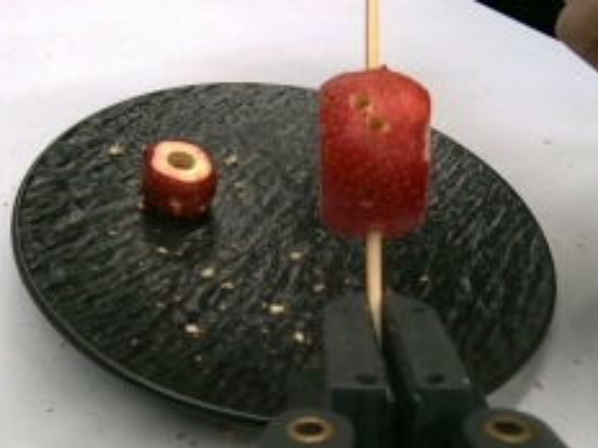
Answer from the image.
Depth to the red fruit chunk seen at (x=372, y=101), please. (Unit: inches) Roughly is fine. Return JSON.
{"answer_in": 4}

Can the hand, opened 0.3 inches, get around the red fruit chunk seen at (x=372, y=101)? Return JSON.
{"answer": false}

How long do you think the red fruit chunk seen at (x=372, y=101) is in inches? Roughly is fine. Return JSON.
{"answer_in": 1}

